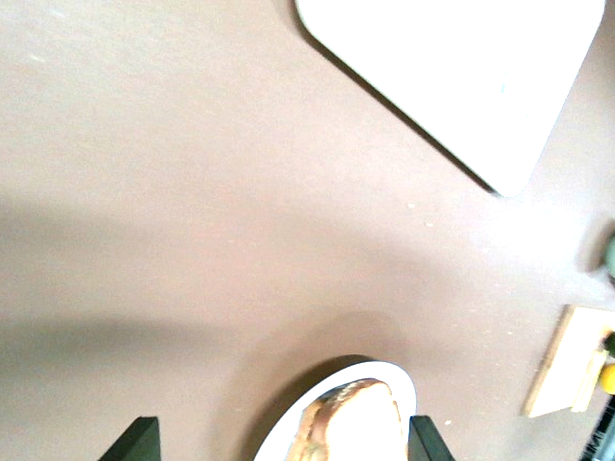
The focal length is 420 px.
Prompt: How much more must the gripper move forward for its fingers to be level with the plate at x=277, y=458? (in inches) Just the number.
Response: 9.9

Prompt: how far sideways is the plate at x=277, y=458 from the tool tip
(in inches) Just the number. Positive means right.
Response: -1.0

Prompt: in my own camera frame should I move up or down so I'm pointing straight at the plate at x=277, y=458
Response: down

